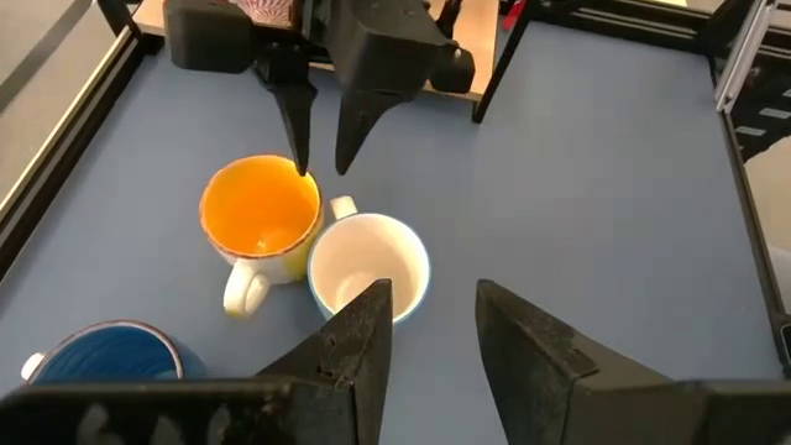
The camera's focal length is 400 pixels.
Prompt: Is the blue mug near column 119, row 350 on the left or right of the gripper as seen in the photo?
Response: Looks like left.

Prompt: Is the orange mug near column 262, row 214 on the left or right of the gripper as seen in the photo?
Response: Looks like left.

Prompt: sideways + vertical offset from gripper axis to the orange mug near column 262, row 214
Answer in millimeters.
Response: It's 127mm left and 51mm down.

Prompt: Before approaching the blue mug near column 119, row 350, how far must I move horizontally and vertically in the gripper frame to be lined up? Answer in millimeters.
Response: It's 198mm left and 113mm down in the gripper's frame.

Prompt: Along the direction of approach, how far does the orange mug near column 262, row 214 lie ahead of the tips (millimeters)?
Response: It's 227mm.

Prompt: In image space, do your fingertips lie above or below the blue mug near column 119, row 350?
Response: In the photo, the fingertips are above the blue mug near column 119, row 350.

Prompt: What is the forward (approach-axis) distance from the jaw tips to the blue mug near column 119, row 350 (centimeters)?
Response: 12.4cm or so.

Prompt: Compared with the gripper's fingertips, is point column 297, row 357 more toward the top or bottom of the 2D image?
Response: Point column 297, row 357 is closer to the bottom edge than the gripper's fingertips.

